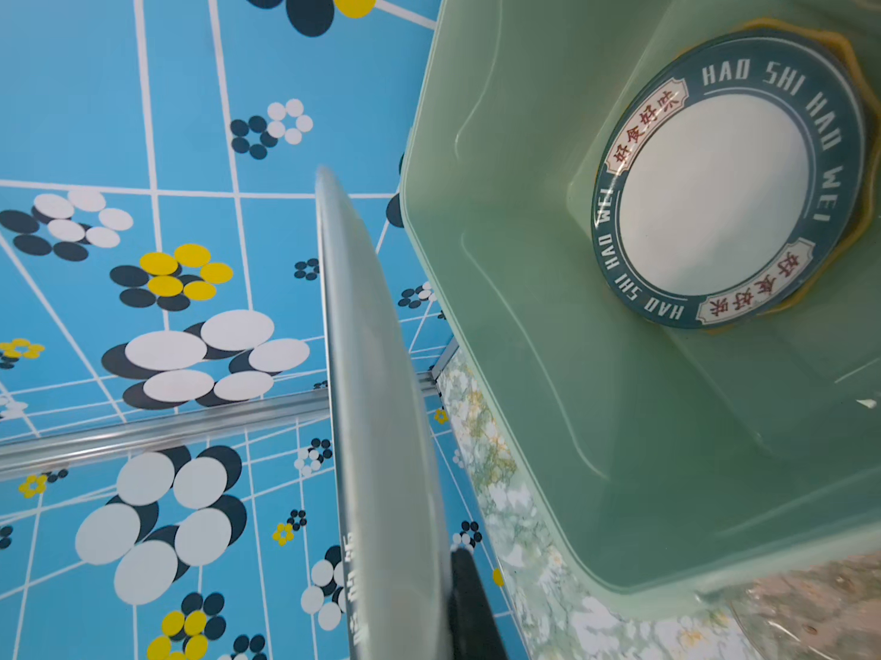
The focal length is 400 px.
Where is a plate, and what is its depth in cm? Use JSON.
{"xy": [730, 171], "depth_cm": 28.2}
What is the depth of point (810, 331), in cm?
26.8
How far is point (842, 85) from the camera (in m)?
0.215
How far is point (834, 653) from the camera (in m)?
0.280
